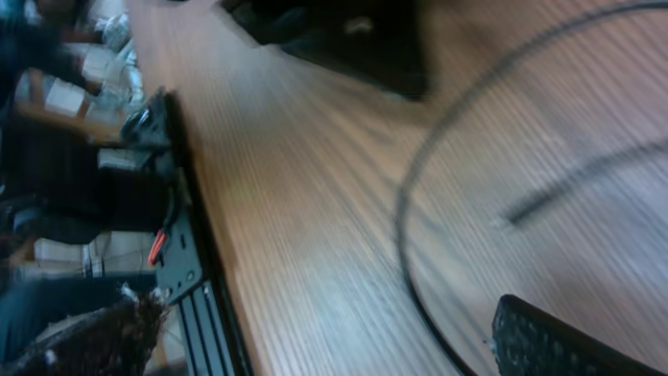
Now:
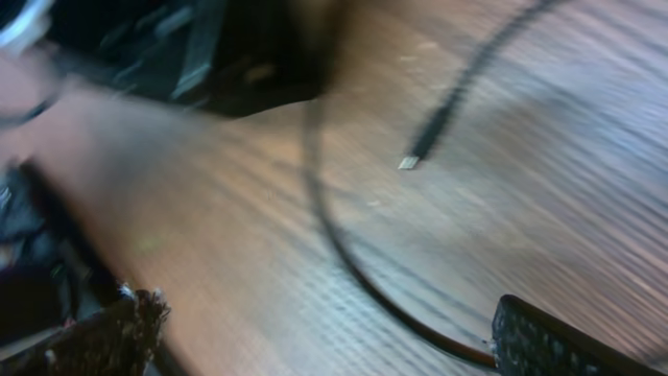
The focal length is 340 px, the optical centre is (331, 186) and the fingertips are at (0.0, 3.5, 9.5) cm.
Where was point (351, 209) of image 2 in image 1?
[431, 236]
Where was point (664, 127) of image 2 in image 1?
out of view
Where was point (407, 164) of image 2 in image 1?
[496, 223]
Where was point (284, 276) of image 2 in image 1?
[351, 269]
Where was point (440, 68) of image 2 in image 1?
[557, 162]
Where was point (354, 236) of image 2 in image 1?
[424, 258]
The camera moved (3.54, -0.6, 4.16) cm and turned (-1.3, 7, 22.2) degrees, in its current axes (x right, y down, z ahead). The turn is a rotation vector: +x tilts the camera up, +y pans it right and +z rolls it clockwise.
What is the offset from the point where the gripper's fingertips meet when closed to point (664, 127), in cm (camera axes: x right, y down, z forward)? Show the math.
Same point in image 1: out of view, so can't triangulate
Depth by eye ≈ 12.1 cm
Right of the camera = (x - centre x) × depth / focal length = (664 - 331) × 12.1 / 340 = 11.9 cm
Down from the camera = (y - centre y) × depth / focal length = (127 - 186) × 12.1 / 340 = -2.1 cm
Offset = (right, down, depth) - fingertips = (11.9, -2.1, 12.1) - (0.0, 3.5, 9.5) = (11.9, -5.6, 2.6) cm
Between the fingers? no
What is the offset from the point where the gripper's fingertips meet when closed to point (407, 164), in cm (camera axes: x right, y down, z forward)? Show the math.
Same point in image 1: (496, 223)
Lens distortion: small
Corrected for the turn = (496, 223) rotated by (1.3, -7, -22.2) degrees = (448, 160)
Disparity in x = 448 - 407 = 41 px
Pixels from centre = 448 - 331 = 117 px
Depth = (focal length × move right - pixels from centre × move ahead) / disparity = (340 × 3.54 - 117 × 4.16) / 41 = (1203.6 - 486.72) / 41 = 716.88 / 41 = 17.5 cm
Right of the camera = (x - centre x) × depth / focal length = (407 - 331) × 17.5 / 340 = 3.9 cm
Down from the camera = (y - centre y) × depth / focal length = (164 - 186) × 17.5 / 340 = -1.1 cm
Offset = (right, down, depth) - fingertips = (3.9, -1.1, 17.5) - (0.0, 3.5, 9.5) = (3.9, -4.6, 8.0) cm
Between the fingers? no
